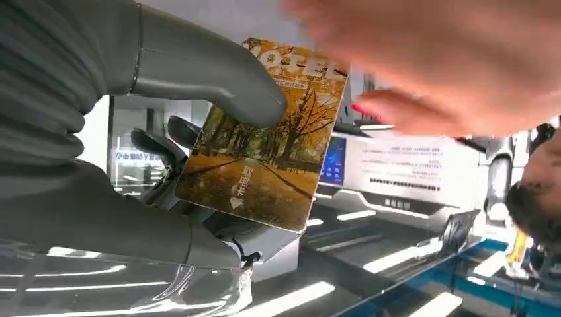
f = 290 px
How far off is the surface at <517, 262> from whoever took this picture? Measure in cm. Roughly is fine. Somewhere near 146 cm.
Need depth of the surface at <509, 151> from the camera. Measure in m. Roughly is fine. The surface at <509, 151> sits about 1.42 m away.
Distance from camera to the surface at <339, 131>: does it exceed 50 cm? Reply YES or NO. YES
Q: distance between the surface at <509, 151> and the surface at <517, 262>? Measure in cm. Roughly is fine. They're about 58 cm apart.
